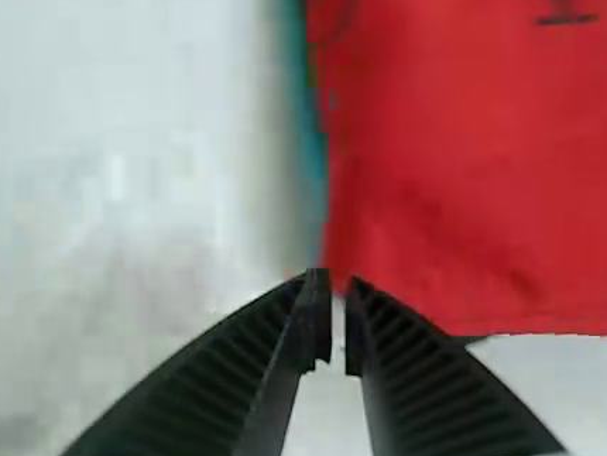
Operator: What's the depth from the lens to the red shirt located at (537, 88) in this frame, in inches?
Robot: It's roughly 6.1 inches from the lens.
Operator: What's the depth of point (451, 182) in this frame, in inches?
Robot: It's roughly 6.1 inches from the lens.
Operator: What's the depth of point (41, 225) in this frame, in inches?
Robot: It's roughly 8.8 inches from the lens.
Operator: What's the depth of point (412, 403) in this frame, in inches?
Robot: It's roughly 3.7 inches from the lens.
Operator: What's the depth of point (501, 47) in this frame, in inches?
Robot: It's roughly 6.3 inches from the lens.
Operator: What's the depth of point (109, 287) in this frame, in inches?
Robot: It's roughly 8.6 inches from the lens.
